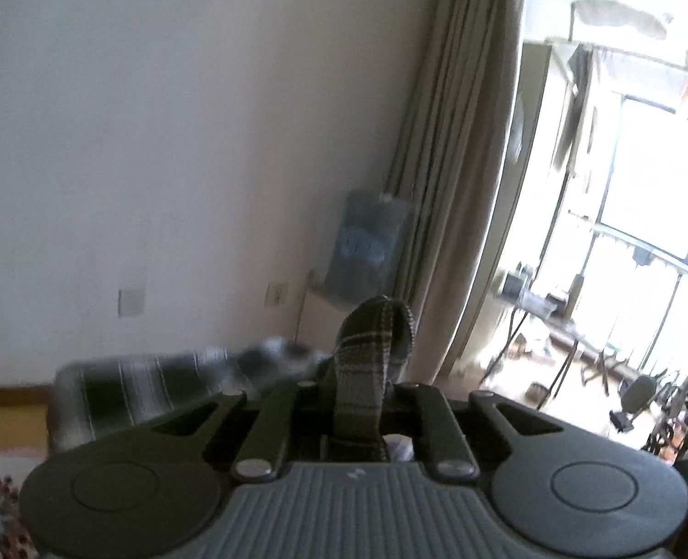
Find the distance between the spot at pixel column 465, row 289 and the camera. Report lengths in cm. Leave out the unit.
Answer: 115.9
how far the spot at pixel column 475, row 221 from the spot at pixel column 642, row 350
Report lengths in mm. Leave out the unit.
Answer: 1982
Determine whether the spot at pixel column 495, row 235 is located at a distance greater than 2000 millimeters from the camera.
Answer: Nope.
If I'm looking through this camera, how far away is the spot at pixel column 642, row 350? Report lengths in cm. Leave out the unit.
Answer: 174.5
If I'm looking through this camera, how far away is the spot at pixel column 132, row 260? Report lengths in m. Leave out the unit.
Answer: 0.850
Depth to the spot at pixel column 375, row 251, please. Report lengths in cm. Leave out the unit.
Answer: 112.7
